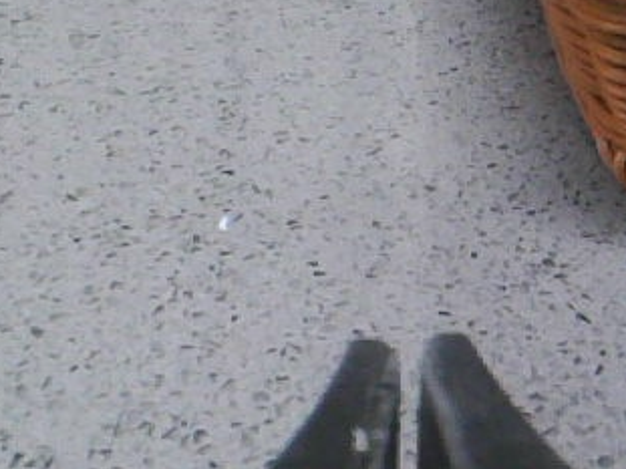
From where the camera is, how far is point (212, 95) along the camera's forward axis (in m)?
0.26

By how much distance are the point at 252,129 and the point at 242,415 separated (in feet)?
0.29

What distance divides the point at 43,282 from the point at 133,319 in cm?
2.1

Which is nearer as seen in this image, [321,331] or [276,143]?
[321,331]

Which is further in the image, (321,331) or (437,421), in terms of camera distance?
(321,331)

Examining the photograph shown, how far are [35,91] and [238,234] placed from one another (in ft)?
0.26

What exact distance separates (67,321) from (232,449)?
1.74 inches

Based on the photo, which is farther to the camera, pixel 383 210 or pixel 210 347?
pixel 383 210

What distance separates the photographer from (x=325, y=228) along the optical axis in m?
0.21

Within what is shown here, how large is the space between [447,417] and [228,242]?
123 millimetres

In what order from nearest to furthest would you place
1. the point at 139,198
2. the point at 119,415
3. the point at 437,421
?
the point at 437,421, the point at 119,415, the point at 139,198

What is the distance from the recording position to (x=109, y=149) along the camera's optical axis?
0.23 meters

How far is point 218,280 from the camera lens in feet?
0.66

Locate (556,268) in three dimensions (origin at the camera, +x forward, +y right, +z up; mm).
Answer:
(203, 50, -7)

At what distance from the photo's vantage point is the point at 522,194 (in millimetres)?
223

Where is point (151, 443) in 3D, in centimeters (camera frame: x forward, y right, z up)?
(16.9, -2.6, -3.4)

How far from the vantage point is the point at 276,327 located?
7.48 inches

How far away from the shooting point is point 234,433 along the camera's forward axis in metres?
0.17

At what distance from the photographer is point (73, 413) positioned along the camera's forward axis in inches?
6.85

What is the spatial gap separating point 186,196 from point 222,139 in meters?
0.02

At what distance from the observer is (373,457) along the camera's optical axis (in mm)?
84

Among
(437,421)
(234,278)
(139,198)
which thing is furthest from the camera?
(139,198)

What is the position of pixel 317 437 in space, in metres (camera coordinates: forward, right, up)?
(0.088, 0.000, -0.018)
